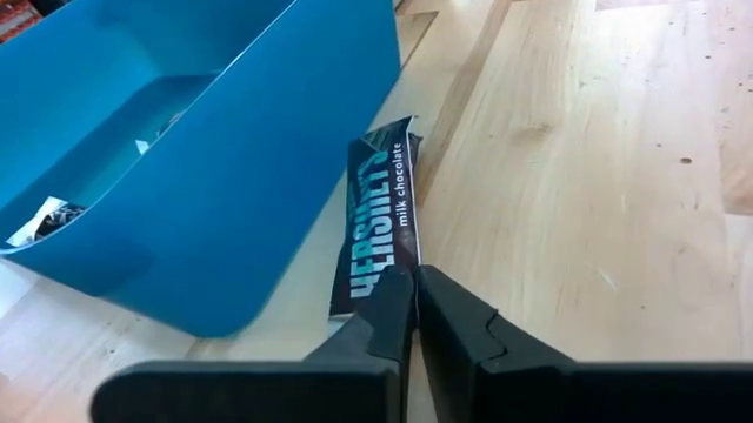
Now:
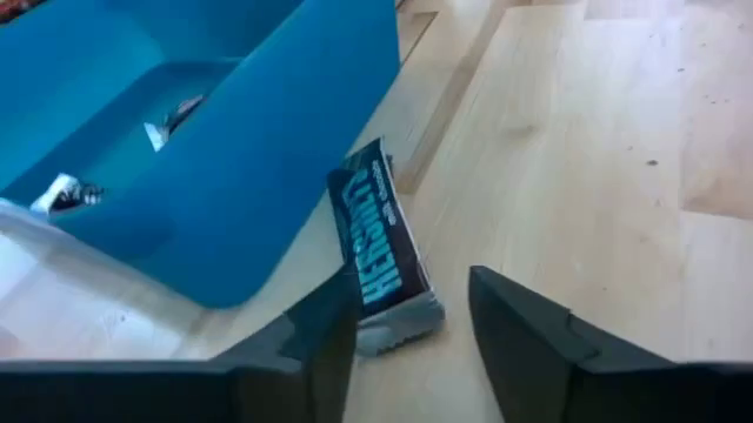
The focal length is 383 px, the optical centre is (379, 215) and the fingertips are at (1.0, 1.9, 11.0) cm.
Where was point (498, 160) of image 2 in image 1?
[511, 163]
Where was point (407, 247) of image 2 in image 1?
[412, 255]
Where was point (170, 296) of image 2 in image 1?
[159, 326]
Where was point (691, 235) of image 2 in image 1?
[740, 241]
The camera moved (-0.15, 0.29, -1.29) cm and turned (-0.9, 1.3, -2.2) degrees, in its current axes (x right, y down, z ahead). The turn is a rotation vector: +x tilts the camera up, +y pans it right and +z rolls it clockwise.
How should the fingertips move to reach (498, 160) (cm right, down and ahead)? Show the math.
In image 1: (511, 163)
Lens distortion: small
Corrected for the turn = (511, 163) rotated by (0.9, -1.3, 2.2) degrees = (504, 162)
Shift in x = 504 − 498 = 6 px, too small to triangulate
Depth ≈ 16.3 cm
Right of the camera = (x − centre x) × depth ÷ focal length = (498 − 379) × 16.3 ÷ 383 = 5.1 cm
Down from the camera = (y − centre y) × depth ÷ focal length = (160 − 215) × 16.3 ÷ 383 = -2.3 cm
From the fingertips = (right, down, depth) − fingertips = (5.1, -2.3, 16.3) − (1.0, 1.9, 11.0) = (4.1, -4.2, 5.3) cm
Is that point where the fingertips would close? no
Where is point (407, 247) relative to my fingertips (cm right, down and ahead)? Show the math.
In image 1: (412, 255)
Lens distortion: small
Corrected for the turn = (412, 255) rotated by (0.9, -1.3, 2.2) degrees = (402, 250)
Shift in x = 402 − 407 = -5 px, too small to triangulate
Depth ≈ 12.4 cm
Right of the camera = (x − centre x) × depth ÷ focal length = (407 − 379) × 12.4 ÷ 383 = 0.9 cm
Down from the camera = (y − centre y) × depth ÷ focal length = (247 − 215) × 12.4 ÷ 383 = 1.0 cm
From the fingertips = (right, down, depth) − fingertips = (0.9, 1.0, 12.4) − (1.0, 1.9, 11.0) = (-0.1, -0.9, 1.4) cm
Is that point where the fingertips would close? no
